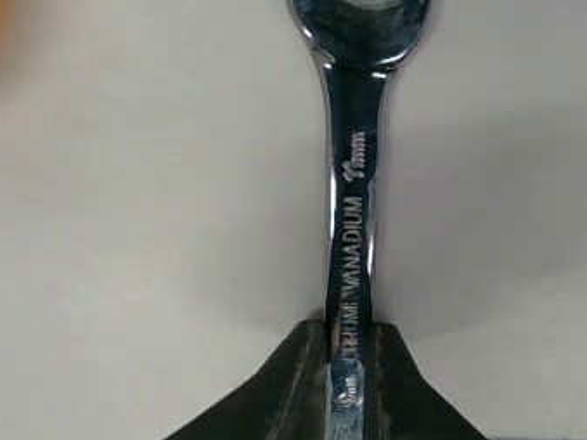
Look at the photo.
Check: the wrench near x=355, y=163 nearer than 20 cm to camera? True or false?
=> True
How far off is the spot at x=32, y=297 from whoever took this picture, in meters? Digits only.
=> 0.15
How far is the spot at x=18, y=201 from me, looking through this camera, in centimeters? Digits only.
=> 14
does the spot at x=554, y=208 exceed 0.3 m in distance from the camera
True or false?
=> False
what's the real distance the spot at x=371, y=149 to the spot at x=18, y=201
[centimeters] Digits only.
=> 7
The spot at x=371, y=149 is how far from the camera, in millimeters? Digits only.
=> 123
